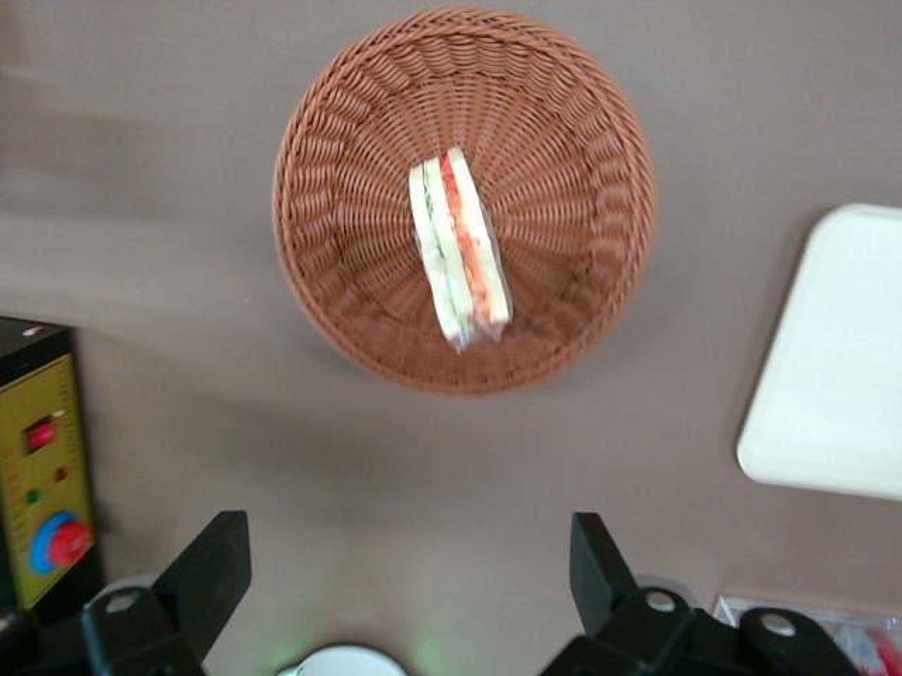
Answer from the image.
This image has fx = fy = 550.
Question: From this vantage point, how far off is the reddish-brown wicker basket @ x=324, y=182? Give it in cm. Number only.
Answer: 45.1

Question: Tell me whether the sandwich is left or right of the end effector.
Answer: right

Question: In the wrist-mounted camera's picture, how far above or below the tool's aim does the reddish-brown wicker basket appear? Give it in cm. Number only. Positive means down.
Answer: -13.7

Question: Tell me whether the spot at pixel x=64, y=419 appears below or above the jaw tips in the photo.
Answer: above

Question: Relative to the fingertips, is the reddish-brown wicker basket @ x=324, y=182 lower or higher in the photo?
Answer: higher

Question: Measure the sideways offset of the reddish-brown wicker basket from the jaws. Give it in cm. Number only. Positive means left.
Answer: 9.4

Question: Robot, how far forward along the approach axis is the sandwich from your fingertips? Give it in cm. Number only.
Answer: 24.3

